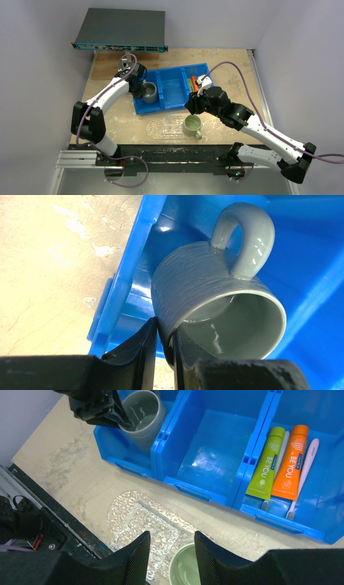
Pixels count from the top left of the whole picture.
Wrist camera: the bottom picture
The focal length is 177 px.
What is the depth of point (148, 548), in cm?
13.1
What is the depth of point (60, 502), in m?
0.468
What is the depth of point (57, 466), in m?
0.508
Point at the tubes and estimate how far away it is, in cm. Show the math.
Position in the image: (290, 461)
Opposite edges: (283, 498), (296, 425)
Apparent span = √((296 − 283)² + (498 − 425)²) = 74 px
Actual span ≈ 14.9 cm
Depth = focal length × actual span / apparent span = 177 × 14.9 / 74 = 35.6 cm
